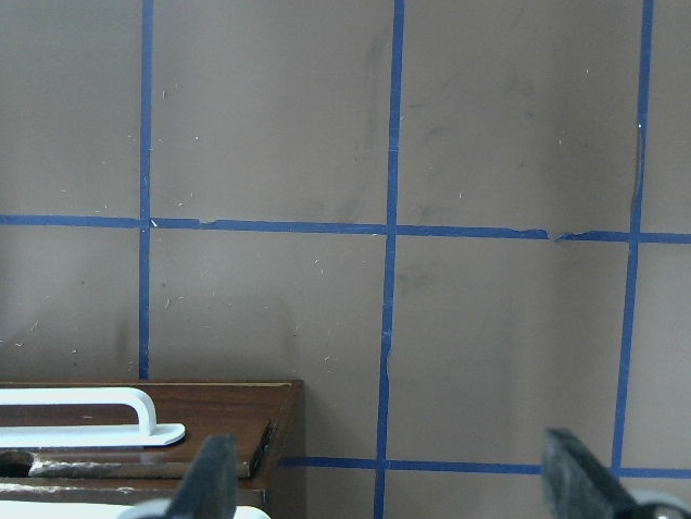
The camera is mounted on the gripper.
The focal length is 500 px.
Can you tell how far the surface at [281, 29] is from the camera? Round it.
Around 48 cm.
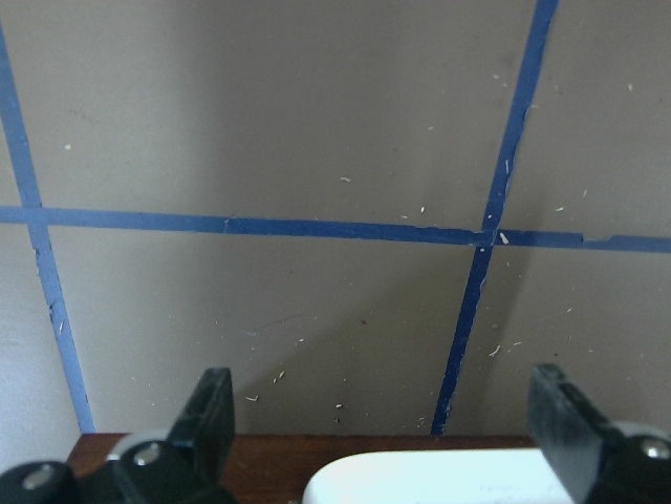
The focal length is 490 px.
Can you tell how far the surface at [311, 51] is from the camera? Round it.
Around 22 cm.
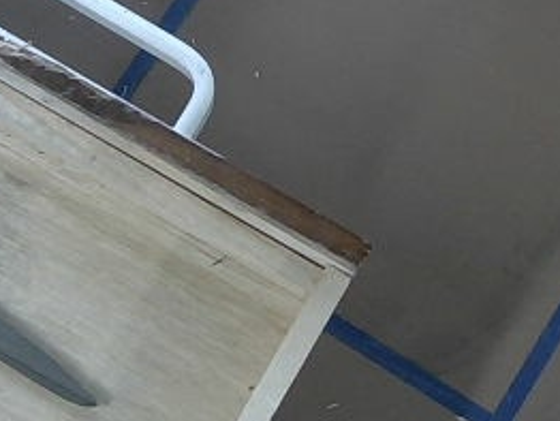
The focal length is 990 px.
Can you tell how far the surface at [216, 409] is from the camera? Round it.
Around 37 cm.
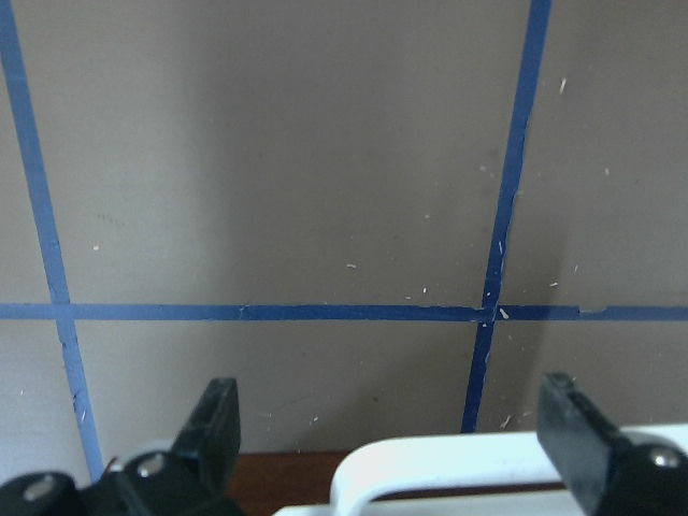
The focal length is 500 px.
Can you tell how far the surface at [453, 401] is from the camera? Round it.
Around 31 cm.
